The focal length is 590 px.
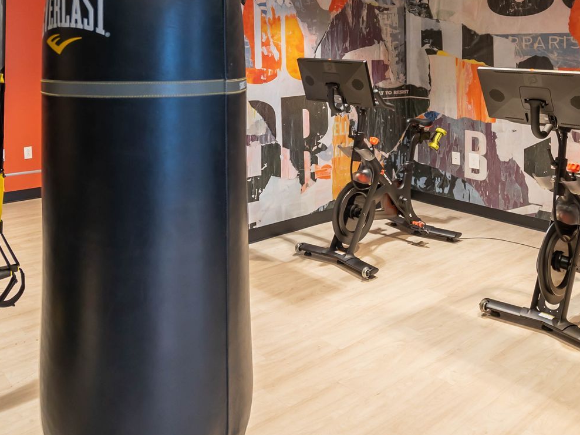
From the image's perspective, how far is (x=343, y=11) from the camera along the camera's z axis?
5240 mm

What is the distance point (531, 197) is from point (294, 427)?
371 cm

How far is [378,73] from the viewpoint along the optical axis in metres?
5.72

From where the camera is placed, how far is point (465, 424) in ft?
8.42

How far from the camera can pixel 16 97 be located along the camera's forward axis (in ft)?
18.4

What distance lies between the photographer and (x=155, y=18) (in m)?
0.85

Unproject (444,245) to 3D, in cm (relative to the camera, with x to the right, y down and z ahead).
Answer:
(120, 21, 490)

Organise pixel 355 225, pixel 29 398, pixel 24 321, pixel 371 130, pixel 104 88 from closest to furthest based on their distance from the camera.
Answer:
pixel 104 88 < pixel 29 398 < pixel 24 321 < pixel 355 225 < pixel 371 130

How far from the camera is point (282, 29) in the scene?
4.73m

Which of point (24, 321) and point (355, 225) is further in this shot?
point (355, 225)

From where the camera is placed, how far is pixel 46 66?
0.92m

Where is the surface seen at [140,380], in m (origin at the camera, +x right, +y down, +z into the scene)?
(-0.23, 0.25, 0.92)

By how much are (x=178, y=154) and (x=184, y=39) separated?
0.58ft

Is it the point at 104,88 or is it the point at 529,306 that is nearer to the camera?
the point at 104,88

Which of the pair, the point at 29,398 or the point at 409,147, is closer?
the point at 29,398

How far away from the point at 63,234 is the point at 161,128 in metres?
0.24

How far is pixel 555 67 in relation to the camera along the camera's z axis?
16.6 ft

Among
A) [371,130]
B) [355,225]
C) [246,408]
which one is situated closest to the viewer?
[246,408]

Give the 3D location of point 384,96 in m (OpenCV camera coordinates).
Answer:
(0.91, -1.20, 5.83)

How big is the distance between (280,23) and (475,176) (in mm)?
2392

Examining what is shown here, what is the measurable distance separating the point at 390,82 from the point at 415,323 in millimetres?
3116

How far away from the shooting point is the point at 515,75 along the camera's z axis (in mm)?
3118

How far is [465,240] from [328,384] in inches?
103
